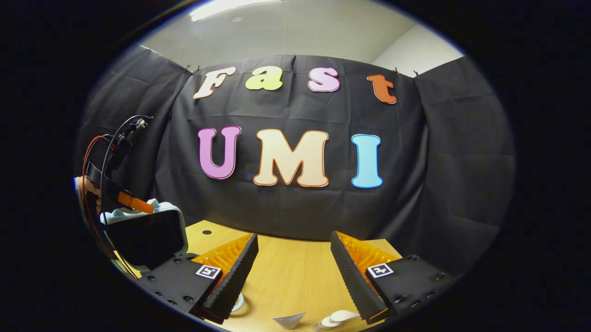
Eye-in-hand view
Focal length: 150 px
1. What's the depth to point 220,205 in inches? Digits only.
29.3
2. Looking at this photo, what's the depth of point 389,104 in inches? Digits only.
28.6
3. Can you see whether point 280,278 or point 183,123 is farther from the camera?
point 183,123
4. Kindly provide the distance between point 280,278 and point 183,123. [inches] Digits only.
44.5
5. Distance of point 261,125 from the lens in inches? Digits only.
29.1
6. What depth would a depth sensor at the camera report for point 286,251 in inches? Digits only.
23.9
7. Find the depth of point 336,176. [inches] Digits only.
28.8
